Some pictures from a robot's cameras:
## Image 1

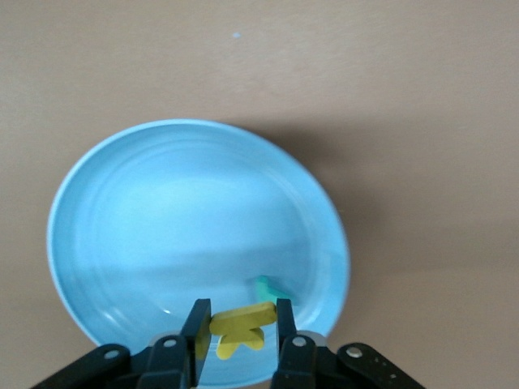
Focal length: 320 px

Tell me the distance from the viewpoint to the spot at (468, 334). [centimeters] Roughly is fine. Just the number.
24

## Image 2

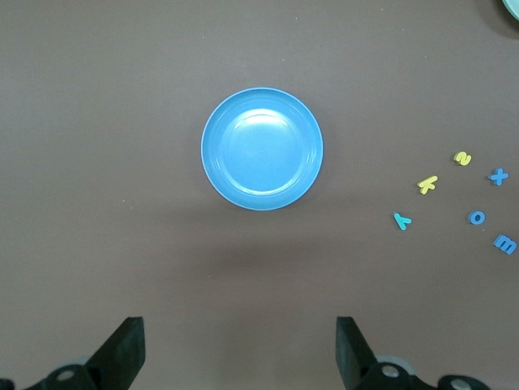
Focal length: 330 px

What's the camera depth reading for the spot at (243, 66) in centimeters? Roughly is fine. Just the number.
53

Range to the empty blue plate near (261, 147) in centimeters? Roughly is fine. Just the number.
54

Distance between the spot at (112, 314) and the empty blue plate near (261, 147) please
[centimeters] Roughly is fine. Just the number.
41

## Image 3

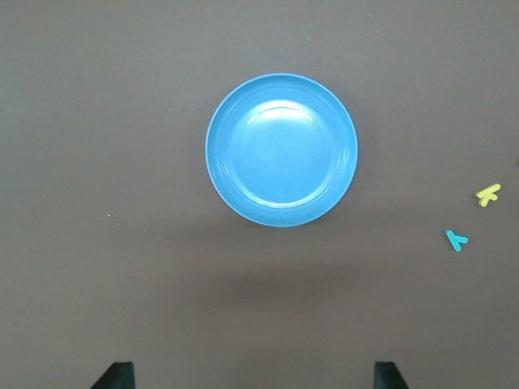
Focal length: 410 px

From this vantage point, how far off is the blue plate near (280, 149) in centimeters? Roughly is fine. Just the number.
55

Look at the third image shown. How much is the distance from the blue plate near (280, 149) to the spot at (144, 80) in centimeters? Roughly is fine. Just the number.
20

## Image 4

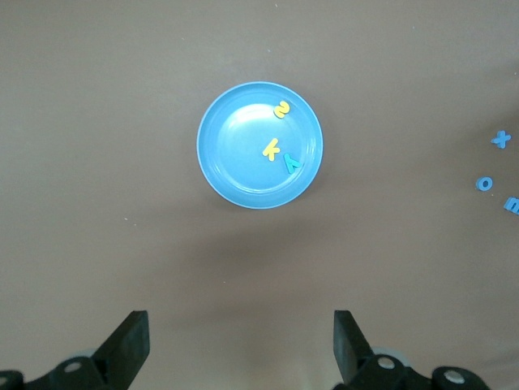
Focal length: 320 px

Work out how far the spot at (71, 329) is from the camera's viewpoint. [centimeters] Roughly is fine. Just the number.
56

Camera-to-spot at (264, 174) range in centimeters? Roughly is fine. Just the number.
52

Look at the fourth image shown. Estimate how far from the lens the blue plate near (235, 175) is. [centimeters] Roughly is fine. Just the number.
51

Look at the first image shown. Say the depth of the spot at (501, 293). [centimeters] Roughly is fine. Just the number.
22

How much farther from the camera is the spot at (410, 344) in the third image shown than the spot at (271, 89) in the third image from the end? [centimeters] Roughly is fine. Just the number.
8

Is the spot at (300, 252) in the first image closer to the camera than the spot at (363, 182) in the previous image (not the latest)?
Yep.

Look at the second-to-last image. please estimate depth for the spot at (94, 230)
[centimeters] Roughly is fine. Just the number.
58

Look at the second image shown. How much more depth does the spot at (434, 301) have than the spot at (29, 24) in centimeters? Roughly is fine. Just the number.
9

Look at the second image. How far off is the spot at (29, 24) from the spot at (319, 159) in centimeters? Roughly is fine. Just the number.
50

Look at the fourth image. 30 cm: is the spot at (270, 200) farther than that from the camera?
Yep.

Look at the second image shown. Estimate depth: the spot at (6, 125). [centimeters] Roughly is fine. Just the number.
54

